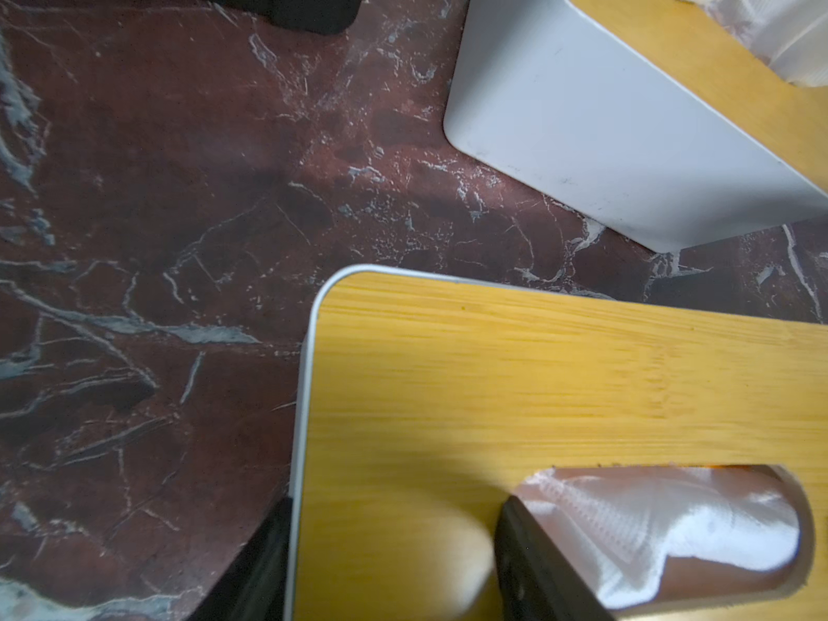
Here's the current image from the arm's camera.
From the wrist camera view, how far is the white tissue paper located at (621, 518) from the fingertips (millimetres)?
64
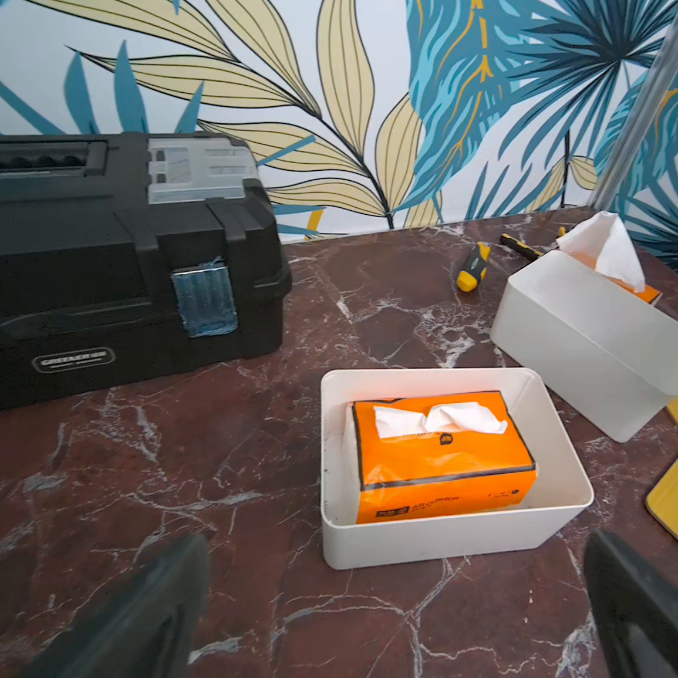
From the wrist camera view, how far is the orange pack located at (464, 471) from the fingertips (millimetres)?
240
